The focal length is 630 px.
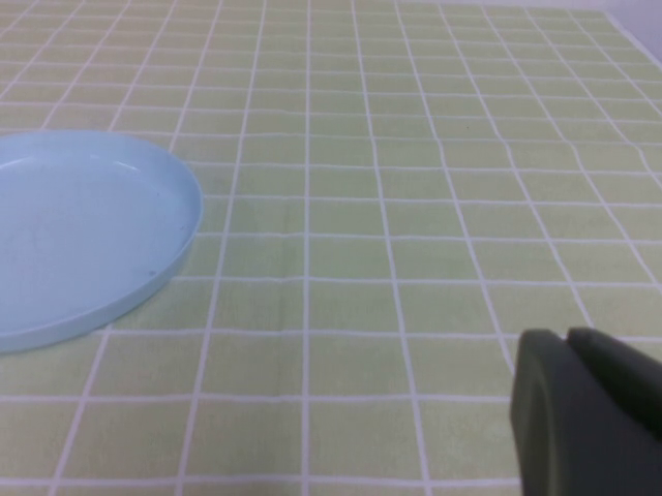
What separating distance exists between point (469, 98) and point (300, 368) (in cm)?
34.7

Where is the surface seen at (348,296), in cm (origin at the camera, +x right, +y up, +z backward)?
(1.1, -1.9, -35.0)

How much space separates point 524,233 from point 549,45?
35.2 centimetres

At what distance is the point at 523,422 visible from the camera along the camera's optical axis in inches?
4.53

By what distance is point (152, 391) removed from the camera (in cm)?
29.3

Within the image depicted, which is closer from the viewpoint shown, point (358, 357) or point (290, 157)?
point (358, 357)

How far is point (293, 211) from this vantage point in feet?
1.343

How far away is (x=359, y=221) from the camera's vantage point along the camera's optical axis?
406 mm

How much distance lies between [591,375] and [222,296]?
267 millimetres

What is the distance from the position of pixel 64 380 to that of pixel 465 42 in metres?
0.534

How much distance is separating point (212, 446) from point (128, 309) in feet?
0.305

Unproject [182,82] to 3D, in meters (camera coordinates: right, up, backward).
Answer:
(-0.126, 0.155, -0.545)

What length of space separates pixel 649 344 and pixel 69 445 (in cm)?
28.9

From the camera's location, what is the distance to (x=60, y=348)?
0.309 meters

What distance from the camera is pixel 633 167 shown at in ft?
1.573

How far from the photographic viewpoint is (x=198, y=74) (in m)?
0.560

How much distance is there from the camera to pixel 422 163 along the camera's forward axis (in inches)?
18.37

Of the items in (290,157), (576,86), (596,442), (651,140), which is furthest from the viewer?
(576,86)

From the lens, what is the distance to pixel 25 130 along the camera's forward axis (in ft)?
1.520

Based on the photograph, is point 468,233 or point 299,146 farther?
point 299,146

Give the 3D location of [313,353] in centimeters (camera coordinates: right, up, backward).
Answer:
(-0.8, -4.7, -31.6)

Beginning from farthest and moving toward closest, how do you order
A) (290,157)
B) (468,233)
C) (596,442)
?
(290,157) > (468,233) > (596,442)

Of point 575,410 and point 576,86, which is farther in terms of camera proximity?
point 576,86
